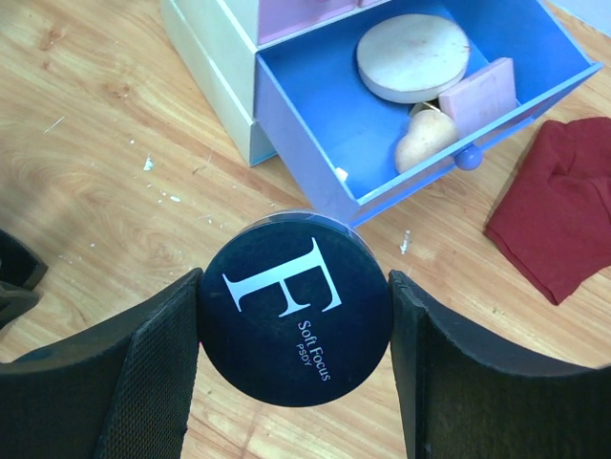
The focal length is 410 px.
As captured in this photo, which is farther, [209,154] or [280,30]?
[209,154]

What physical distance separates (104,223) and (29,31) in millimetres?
217

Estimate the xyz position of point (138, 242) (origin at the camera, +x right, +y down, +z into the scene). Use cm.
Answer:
(-14.4, 1.1, 35.9)

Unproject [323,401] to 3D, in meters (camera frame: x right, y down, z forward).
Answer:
(0.006, 0.056, 0.135)

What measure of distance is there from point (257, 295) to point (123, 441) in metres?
0.055

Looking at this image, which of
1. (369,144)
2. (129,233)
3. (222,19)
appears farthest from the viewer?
(129,233)

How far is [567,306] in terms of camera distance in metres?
0.401

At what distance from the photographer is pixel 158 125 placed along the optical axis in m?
0.395

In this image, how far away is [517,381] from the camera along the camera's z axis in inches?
2.04

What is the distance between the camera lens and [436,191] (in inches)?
16.45

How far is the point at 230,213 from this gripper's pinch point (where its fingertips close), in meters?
0.242

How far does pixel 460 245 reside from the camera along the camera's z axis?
40.4 centimetres

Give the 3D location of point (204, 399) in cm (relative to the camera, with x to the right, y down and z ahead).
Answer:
(-8.0, 13.5, 33.0)

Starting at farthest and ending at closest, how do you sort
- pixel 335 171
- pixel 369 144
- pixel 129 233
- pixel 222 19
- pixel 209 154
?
pixel 209 154
pixel 129 233
pixel 369 144
pixel 222 19
pixel 335 171

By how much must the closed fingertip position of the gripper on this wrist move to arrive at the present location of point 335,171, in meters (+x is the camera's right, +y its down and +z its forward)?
(0.020, -0.052, 0.088)

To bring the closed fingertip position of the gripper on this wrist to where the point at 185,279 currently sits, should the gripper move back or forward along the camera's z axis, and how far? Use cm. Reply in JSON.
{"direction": "back", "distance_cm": 1.8}

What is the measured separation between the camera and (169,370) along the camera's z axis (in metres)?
0.106

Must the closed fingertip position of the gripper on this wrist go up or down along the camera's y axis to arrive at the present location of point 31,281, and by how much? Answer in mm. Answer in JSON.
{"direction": "down", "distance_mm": 22}

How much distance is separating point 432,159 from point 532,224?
0.725 ft

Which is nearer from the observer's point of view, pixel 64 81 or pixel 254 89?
pixel 254 89

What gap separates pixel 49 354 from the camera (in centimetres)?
7.6

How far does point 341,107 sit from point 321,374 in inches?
9.53

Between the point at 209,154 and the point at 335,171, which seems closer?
the point at 335,171

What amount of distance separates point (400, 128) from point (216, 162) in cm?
17.4

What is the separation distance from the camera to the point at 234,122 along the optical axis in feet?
1.171

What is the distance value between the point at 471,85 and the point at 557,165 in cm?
19.0

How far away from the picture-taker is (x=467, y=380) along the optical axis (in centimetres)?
6.9
